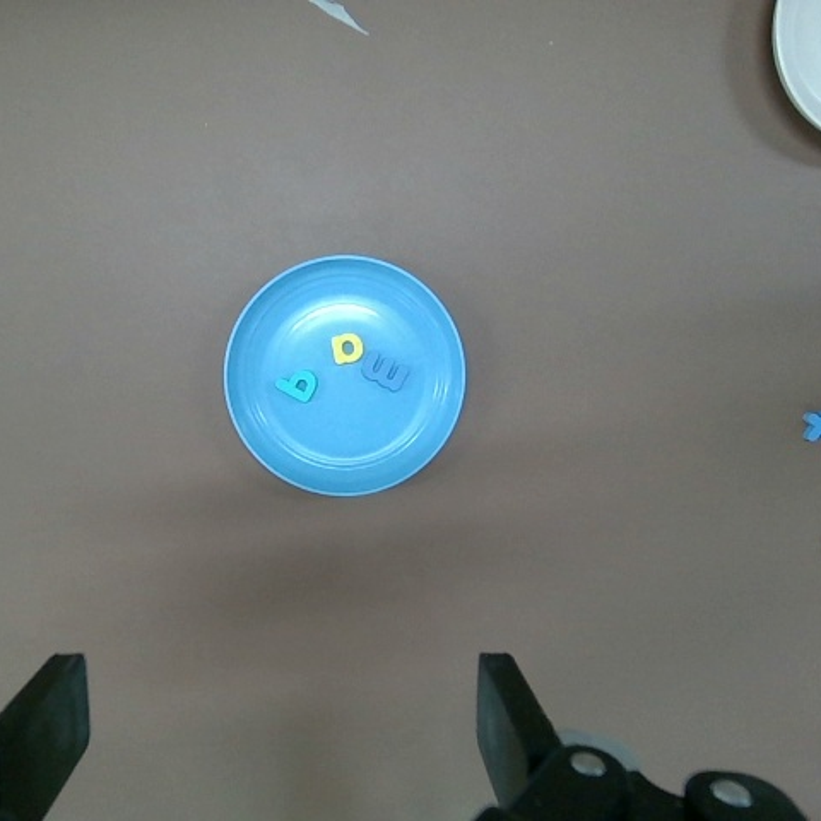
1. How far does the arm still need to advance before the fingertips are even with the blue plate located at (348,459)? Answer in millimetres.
404mm
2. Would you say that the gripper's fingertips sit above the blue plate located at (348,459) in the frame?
no
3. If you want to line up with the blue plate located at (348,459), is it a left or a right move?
right
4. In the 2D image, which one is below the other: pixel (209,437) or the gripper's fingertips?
the gripper's fingertips
